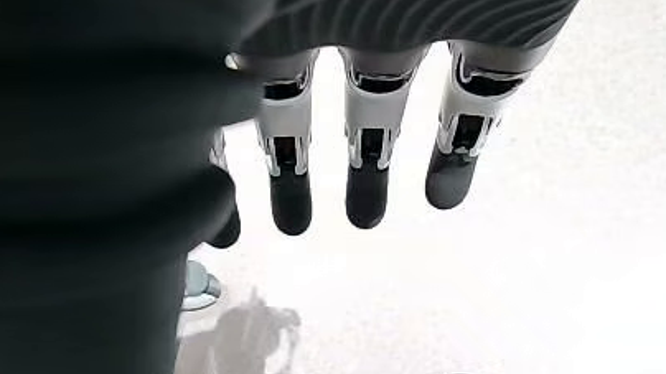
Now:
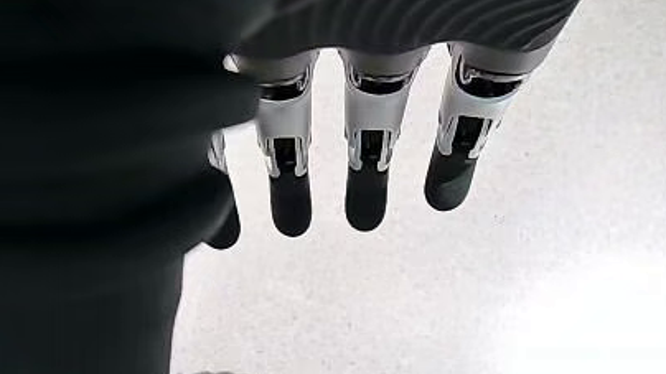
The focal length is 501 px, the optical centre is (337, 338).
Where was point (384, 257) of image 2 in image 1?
[598, 268]
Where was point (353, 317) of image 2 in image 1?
[549, 321]
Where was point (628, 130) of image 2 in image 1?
out of view
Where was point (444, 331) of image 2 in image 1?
[645, 357]
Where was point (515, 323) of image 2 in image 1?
out of view
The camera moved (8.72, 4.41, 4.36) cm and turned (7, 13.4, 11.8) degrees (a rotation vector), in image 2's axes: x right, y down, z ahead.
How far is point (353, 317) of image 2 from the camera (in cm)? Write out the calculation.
Same point in image 1: (549, 321)
Lens distortion: small
Corrected for the turn = (549, 321) rotated by (-7, -13.4, -11.8) degrees = (420, 353)
Disparity in x = 420 - 353 = 67 px
Pixels from centre = 420 - 337 = 83 px
Depth = (focal length × move right - pixels from centre × move ahead) / disparity = (501 × 8.72 - 83 × 4.36) / 67 = (4368.72 - 361.88) / 67 = 4006.84 / 67 = 59.8 cm
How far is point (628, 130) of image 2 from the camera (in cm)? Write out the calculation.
Same point in image 1: out of view, so can't triangulate
Depth by eye ≈ 55.5 cm
